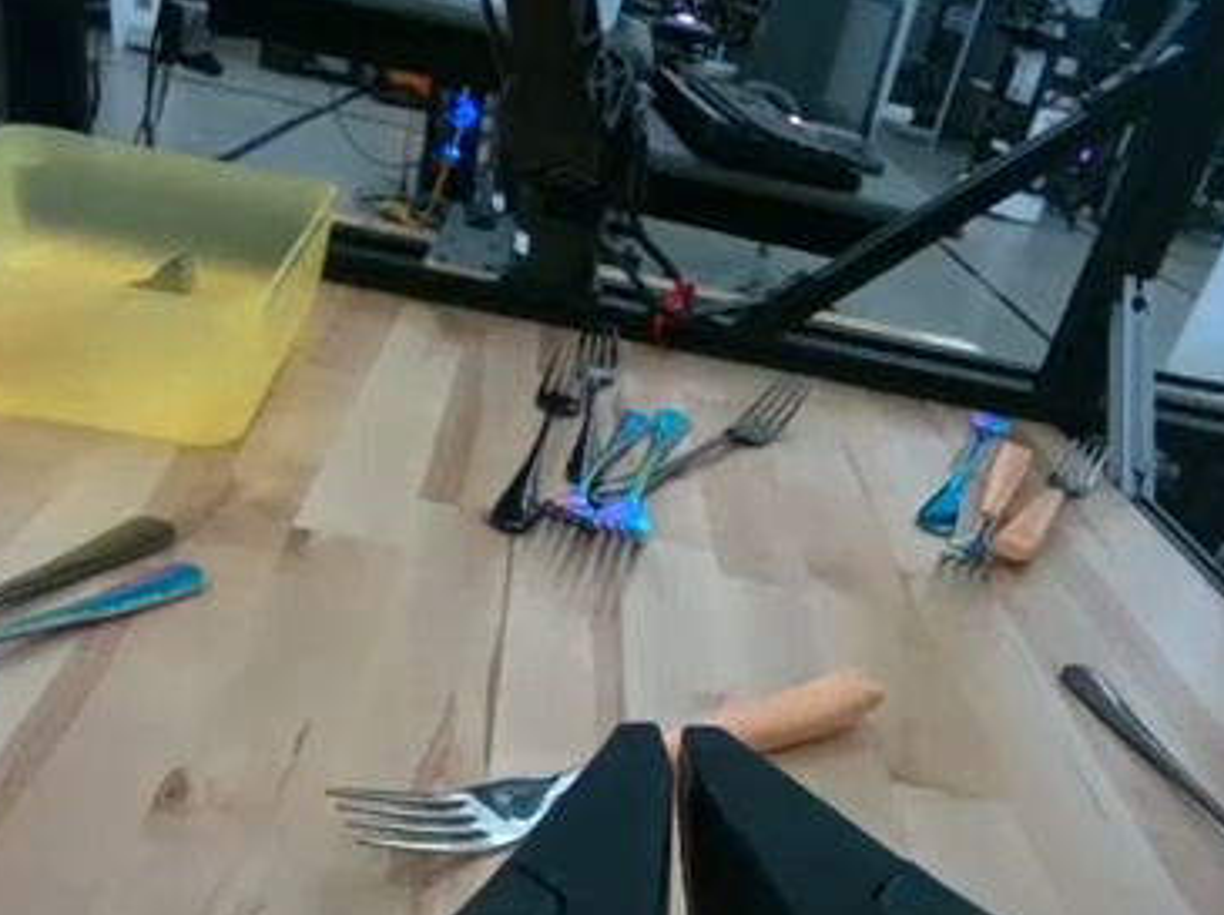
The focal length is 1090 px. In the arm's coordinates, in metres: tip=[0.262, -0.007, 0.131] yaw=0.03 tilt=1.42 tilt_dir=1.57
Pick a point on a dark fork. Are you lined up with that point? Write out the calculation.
Dark fork: at (518, 507)
Where the gripper would land if lowered straight down: below the picture
Offset right in the picture ≈ -0.010 m
Offset up in the picture ≈ 0.345 m
Picture right, in the arm's axes = (cos(yaw), sin(yaw)) = (cos(0.03), sin(0.03)) = (1.000, 0.030)
Picture up, in the arm's axes = (-sin(yaw), cos(yaw)) = (-0.030, 1.000)
Move = offset right × picture right + offset up × picture up = -0.010 × (1.000, 0.030) + 0.345 × (-0.030, 1.000) = (-0.020, 0.345) m
Goal = tip + move = (0.262, -0.007) + (-0.020, 0.345) = (0.242, 0.338) m
Length of the move = √((-0.020)² + 0.345²) = 0.346 m
Lined up (within 0.02 m)? 0.346 ≥ 0.02, so no
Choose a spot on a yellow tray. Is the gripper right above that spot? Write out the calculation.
Yellow tray: at (65, 333)
Where the gripper would land if lowered straight down: below the picture
Offset right in the picture ≈ -0.202 m
Offset up in the picture ≈ 0.344 m
Picture right, in the arm's axes = (cos(yaw), sin(yaw)) = (cos(0.03), sin(0.03)) = (1.000, 0.030)
Picture up, in the arm's axes = (-sin(yaw), cos(yaw)) = (-0.030, 1.000)
Move = offset right × picture right + offset up × picture up = -0.202 × (1.000, 0.030) + 0.344 × (-0.030, 1.000) = (-0.212, 0.338) m
Goal = tip + move = (0.262, -0.007) + (-0.212, 0.338) = (0.050, 0.331) m
Length of the move = √((-0.212)² + 0.338²) = 0.399 m
Lined up (within 0.02 m)? 0.399 ≥ 0.02, so no
